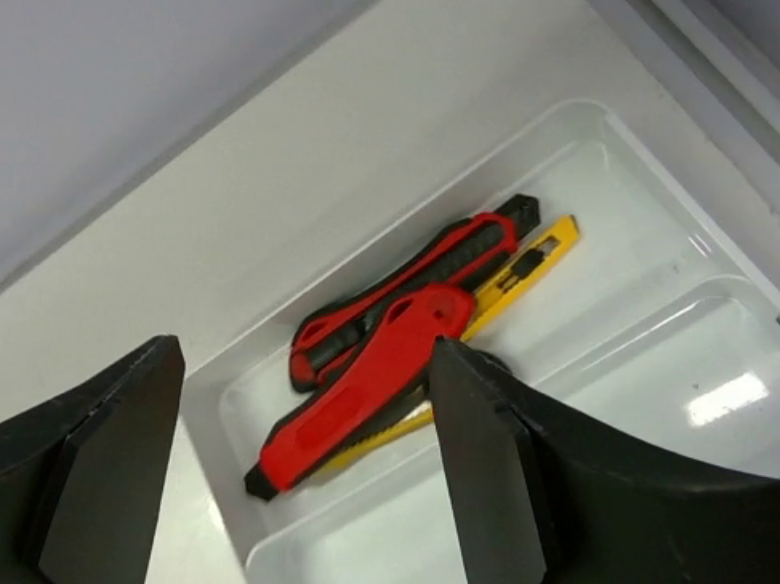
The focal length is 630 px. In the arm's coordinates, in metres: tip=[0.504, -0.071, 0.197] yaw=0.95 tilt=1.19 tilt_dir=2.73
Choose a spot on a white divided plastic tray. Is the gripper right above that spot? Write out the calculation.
White divided plastic tray: pixel (647, 330)
Going straight down, the gripper lands at: (482, 403)
Error right in the picture ~ 0.077 m
Error up in the picture ~ 0.030 m
Picture right, in the arm's axes = (cos(yaw), sin(yaw)) = (cos(0.95), sin(0.95)) = (0.582, 0.813)
Picture up, in the arm's axes = (-sin(yaw), cos(yaw)) = (-0.813, 0.582)
Move = error right * picture right + error up * picture up = 0.077 * (0.582, 0.813) + 0.030 * (-0.813, 0.582) = (0.020, 0.080) m
Target = tip + move = (0.504, -0.071) + (0.020, 0.080) = (0.524, 0.009) m
Distance to move = sqrt(0.020**2 + 0.080**2) = 0.082 m
Lined up (within 0.02 m)? 0.082 >= 0.02, so no
